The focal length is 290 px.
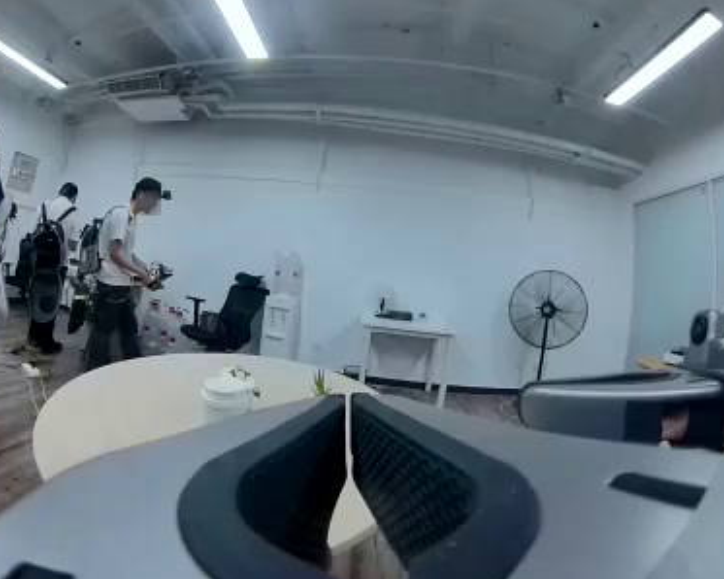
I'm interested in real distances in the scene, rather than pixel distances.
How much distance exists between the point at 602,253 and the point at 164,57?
5.503 metres

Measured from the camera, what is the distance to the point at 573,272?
299.4 cm

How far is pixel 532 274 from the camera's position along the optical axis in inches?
112.69

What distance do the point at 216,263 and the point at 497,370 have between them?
3278 mm

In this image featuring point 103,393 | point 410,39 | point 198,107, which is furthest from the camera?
point 198,107

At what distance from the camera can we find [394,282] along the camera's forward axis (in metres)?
3.041

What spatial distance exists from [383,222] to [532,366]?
2.311m

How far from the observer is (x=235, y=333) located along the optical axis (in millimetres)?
2702

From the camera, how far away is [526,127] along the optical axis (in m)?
2.821

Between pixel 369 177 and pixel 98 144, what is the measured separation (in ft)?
12.326

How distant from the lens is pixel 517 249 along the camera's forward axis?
3.025 metres

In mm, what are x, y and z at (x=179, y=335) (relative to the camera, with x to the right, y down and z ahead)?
(-1956, 531, 2850)

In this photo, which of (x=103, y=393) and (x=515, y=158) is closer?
(x=103, y=393)

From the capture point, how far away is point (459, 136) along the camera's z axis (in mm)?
2748

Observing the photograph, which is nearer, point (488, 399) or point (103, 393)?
point (103, 393)

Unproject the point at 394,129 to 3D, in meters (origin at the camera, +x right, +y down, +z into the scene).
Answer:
(0.355, -1.641, 2.738)

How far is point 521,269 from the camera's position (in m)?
3.026

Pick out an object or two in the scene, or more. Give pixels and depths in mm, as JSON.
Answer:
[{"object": "bottle", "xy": [231, 391], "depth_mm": 483}]
